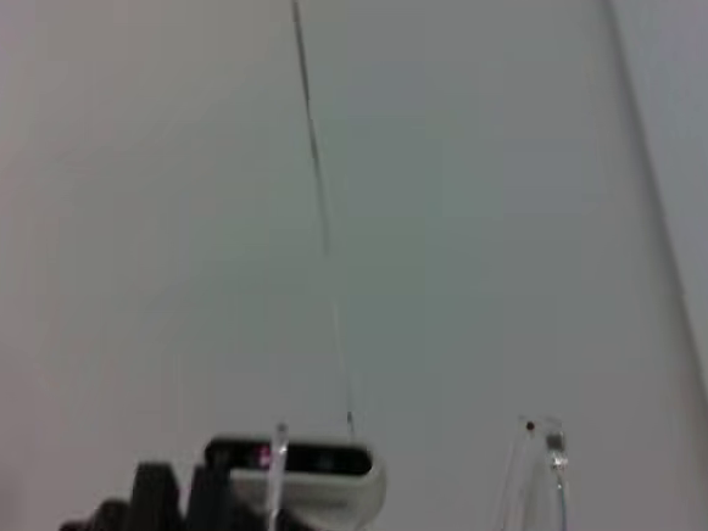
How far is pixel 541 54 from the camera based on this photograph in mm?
822

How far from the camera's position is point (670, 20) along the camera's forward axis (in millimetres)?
679

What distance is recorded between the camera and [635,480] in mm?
772

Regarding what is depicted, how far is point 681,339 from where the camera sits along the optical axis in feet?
2.495

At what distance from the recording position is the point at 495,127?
0.809 meters

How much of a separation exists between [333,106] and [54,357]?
0.384 meters

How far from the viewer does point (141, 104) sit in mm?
779

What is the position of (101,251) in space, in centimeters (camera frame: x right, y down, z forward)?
(-25.6, -1.4, 75.4)

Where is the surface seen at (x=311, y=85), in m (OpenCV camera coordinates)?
(-0.046, -0.193, 0.798)

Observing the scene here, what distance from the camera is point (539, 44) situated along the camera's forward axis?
823 millimetres

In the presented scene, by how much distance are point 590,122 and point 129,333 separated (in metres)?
0.540

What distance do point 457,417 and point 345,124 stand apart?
0.331m

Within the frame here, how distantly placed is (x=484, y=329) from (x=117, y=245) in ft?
1.278

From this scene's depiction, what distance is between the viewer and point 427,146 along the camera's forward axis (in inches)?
31.46

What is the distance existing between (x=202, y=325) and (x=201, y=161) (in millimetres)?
173

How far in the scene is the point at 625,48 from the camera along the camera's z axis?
0.773m

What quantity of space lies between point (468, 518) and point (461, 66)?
479mm

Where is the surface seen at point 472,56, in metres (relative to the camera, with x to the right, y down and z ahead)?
(0.129, -0.229, 0.815)
